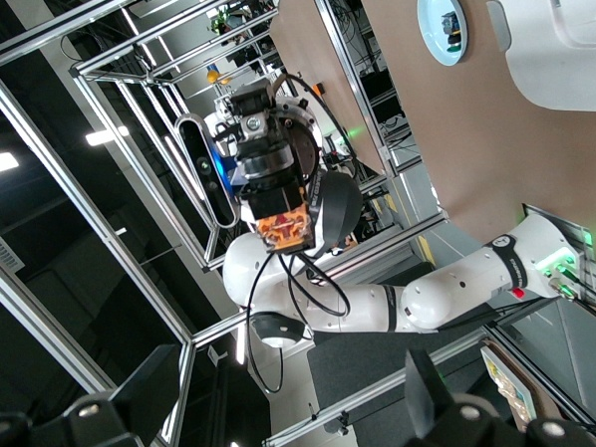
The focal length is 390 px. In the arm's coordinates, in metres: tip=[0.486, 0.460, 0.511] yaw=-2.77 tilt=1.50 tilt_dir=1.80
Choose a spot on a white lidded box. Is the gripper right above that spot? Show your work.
White lidded box: pixel (568, 35)
Going straight down, the gripper lands: right of the image
Offset right in the image ≈ -0.104 m
Offset up in the image ≈ -0.229 m
Image right, in the arm's axes = (cos(yaw), sin(yaw)) = (cos(-2.77), sin(-2.77)) = (-0.932, -0.363)
Image up, in the arm's axes = (-sin(yaw), cos(yaw)) = (0.363, -0.932)
Move = offset right · image right + offset up · image up = -0.104 · (-0.932, -0.363) + (-0.229) · (0.363, -0.932) = (0.014, 0.251) m
Target = tip + move = (0.486, 0.460) + (0.014, 0.251) = (0.500, 0.711) m
Distance to move = √(0.014² + 0.251²) = 0.251 m
Lined up (within 0.02 m)? 0.251 ≥ 0.02, so no
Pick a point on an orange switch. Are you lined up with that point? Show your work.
Orange switch: pixel (281, 226)
Going straight down, the gripper lands: right of the image
Offset right in the image ≈ -0.066 m
Offset up in the image ≈ -0.239 m
Image right, in the arm's axes = (cos(yaw), sin(yaw)) = (cos(-2.77), sin(-2.77)) = (-0.932, -0.363)
Image up, in the arm's axes = (-sin(yaw), cos(yaw)) = (0.363, -0.932)
Move = offset right · image right + offset up · image up = -0.066 · (-0.932, -0.363) + (-0.239) · (0.363, -0.932) = (-0.025, 0.247) m
Target = tip + move = (0.486, 0.460) + (-0.025, 0.247) = (0.461, 0.707) m
Distance to move = √((-0.025)² + 0.247²) = 0.248 m
Lined up (within 0.02 m)? 0.248 ≥ 0.02, so no
